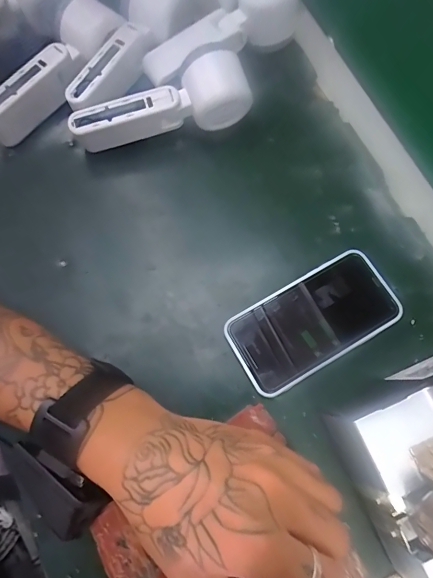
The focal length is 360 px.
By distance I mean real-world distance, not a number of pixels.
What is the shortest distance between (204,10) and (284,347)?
34.1cm

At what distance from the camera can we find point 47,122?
356 mm

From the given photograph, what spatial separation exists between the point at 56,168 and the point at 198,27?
0.647 ft

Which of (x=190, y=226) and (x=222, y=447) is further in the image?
(x=190, y=226)

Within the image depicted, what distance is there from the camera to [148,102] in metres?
0.323

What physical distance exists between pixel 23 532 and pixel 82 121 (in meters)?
0.400

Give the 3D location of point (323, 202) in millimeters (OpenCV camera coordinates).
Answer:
(104, -85, 354)

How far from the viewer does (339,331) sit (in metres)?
0.311

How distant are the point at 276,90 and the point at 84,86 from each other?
0.189 m

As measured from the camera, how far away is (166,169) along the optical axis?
359 mm

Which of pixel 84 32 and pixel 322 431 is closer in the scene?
pixel 322 431

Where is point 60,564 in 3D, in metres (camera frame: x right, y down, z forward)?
(-0.116, 0.204, 0.270)

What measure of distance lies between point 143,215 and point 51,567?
0.290 metres

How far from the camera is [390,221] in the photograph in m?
0.343

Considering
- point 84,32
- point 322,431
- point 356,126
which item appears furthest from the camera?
point 356,126

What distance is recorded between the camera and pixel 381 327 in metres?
0.311

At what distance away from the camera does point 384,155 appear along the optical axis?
1.170 feet

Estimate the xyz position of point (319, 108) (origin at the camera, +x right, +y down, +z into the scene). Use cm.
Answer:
(10.6, -18.6, 37.4)

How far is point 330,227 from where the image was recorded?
346 mm

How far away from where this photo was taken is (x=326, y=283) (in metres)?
0.322

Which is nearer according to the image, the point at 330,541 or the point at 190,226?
the point at 330,541

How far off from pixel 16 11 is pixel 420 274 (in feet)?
1.486

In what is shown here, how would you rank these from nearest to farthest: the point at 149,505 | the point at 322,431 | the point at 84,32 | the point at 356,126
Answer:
the point at 149,505, the point at 322,431, the point at 84,32, the point at 356,126
